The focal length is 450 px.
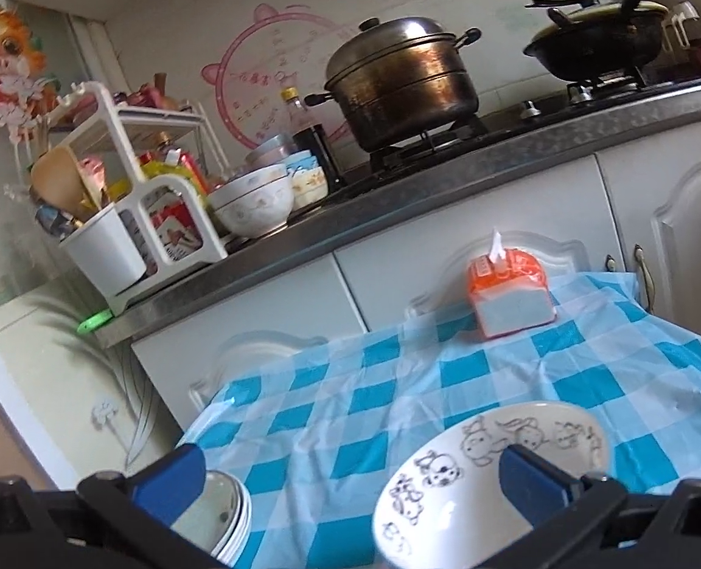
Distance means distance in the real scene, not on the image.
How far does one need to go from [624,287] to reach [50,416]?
2.745ft

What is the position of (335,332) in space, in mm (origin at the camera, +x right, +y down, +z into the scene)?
(-21, 68, 636)

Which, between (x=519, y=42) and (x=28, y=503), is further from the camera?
(x=519, y=42)

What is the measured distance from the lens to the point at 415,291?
0.606m

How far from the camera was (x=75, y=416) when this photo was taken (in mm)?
608

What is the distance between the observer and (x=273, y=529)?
1.063 feet

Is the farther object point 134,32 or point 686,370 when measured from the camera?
point 134,32

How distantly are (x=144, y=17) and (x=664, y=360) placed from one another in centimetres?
131.0

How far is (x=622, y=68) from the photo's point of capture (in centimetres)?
62.6

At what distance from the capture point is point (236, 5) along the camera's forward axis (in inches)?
37.61

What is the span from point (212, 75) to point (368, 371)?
873 millimetres

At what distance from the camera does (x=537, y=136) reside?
50.8cm

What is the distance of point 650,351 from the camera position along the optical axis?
13.04 inches

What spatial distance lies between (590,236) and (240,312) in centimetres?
50.5

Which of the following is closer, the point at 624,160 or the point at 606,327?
the point at 606,327

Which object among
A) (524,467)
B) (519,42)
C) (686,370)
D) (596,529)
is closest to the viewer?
(596,529)

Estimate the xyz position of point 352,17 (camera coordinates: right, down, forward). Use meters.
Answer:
(0.002, -0.637, 0.943)

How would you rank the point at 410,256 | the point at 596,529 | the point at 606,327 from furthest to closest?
the point at 410,256 → the point at 606,327 → the point at 596,529

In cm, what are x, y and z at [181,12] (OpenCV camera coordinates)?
(-43.1, -72.1, 96.7)

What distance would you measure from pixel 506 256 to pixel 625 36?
484mm

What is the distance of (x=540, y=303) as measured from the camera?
1.503 feet

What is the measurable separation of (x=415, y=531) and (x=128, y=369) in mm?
681

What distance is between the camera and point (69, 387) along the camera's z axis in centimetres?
62.0
